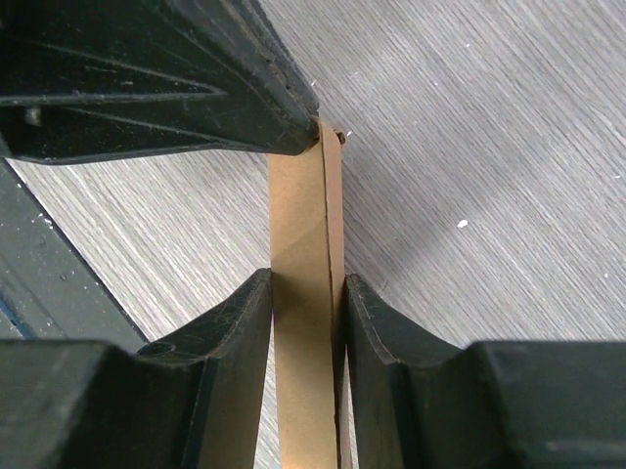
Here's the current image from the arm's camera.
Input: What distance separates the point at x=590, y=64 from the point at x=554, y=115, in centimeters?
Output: ~3.1 centimeters
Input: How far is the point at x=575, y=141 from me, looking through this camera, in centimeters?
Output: ~20.2 centimeters
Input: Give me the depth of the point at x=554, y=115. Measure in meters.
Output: ~0.202 meters
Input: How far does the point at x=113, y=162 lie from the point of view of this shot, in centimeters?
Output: ~22.8 centimeters
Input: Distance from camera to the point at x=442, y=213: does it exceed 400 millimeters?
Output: No
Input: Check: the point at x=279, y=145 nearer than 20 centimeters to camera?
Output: Yes
